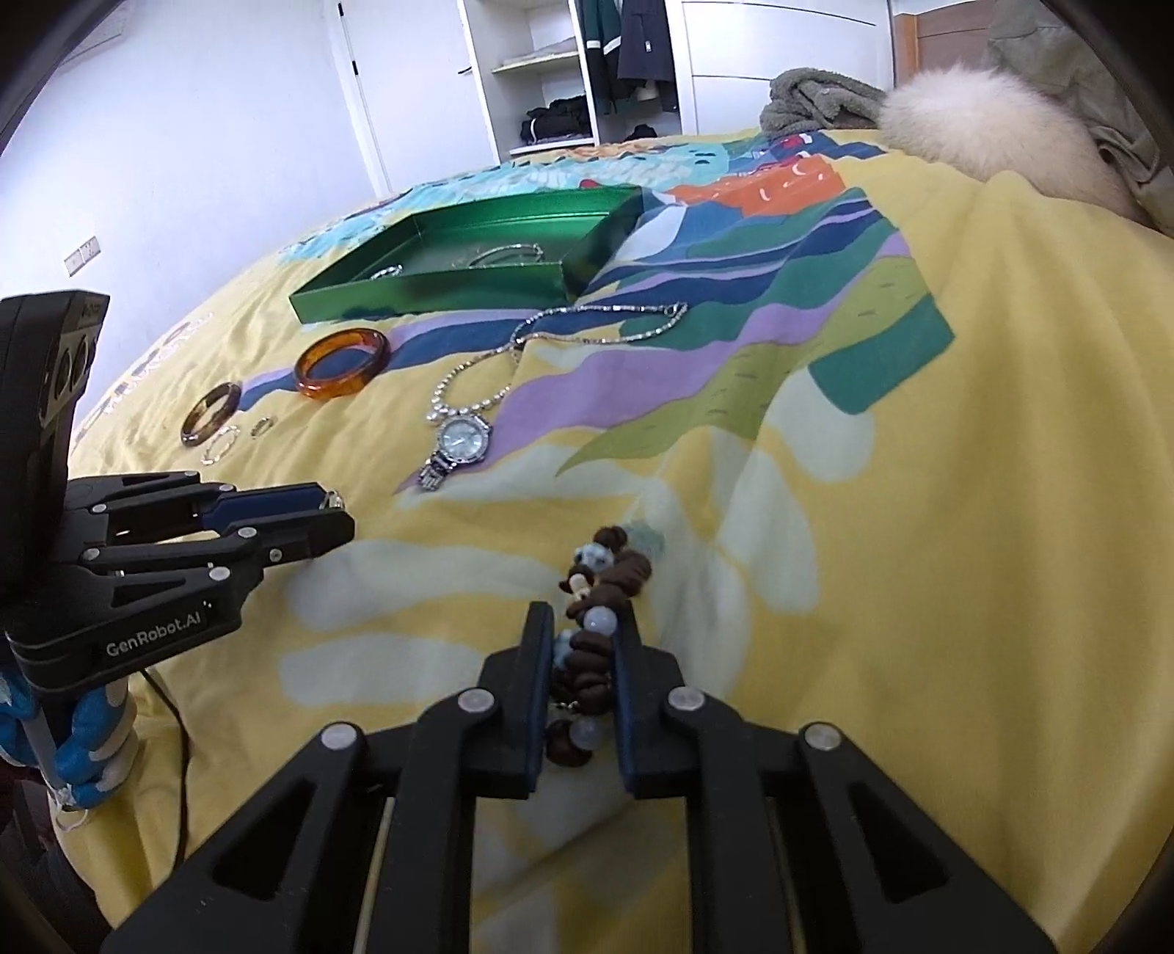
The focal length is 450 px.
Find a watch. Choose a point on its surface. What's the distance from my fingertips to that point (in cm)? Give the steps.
Where the fingertips would meet: pixel (584, 617), depth ≈ 12.9 cm
Watch: pixel (462, 439), depth ≈ 20.2 cm
Ahead = object depth − fingertip depth = 20.2 − 12.9 = 7.3 cm
Right of the fingertips ≈ -5.6 cm
Down from the fingertips ≈ -6.2 cm
Distance = √(ahead² + right² + down²) = √(7.3² + (-5.6)² + (-6.2)²) = 11.1 cm
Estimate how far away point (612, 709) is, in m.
0.092
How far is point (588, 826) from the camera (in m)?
0.088
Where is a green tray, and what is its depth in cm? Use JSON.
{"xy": [462, 236], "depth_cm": 43.7}
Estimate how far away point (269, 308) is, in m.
0.447
